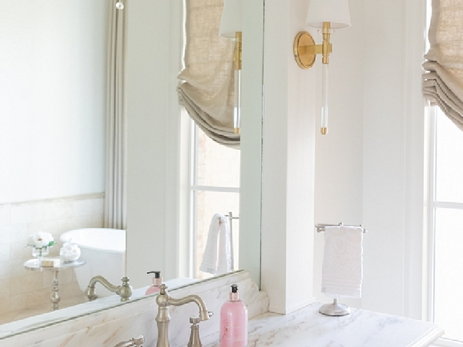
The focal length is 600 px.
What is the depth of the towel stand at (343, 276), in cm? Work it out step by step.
Opposite edges: (340, 223), (342, 316)
Actual size: about 30.2 cm
Size in pixels = sqrt((342 - 340)^2 + (316 - 223)^2) = 93 px
Depth = focal length * actual size / size in pixels = 600 * 30.2 / 93 = 194.8 cm
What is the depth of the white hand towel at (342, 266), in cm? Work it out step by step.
Opposite edges: (343, 225), (339, 297)
Actual size: about 23.8 cm
Size in pixels = sqrt((343 - 339)^2 + (297 - 225)^2) = 72 px
Depth = focal length * actual size / size in pixels = 600 * 23.8 / 72 = 198.3 cm
